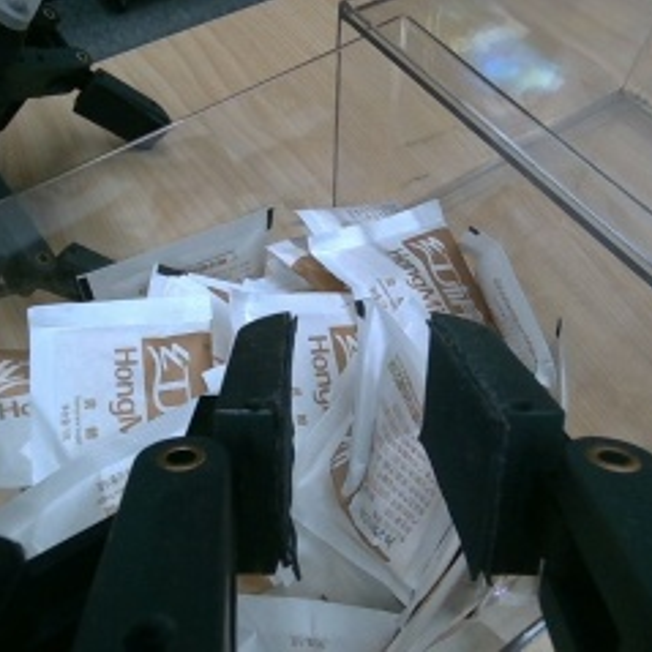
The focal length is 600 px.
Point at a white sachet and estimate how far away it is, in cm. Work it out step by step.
Pixel: (121, 353)
Edge pixels: (33, 392), (201, 382)
Span in pixels = √((201 - 33)² + (392 - 382)²) = 168 px
Physical span ≈ 4.4 cm
Depth = focal length × physical span / span in pixels = 600 × 4.4 / 168 = 15.7 cm
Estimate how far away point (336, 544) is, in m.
0.14
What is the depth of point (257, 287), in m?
0.18
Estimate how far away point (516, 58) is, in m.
0.30
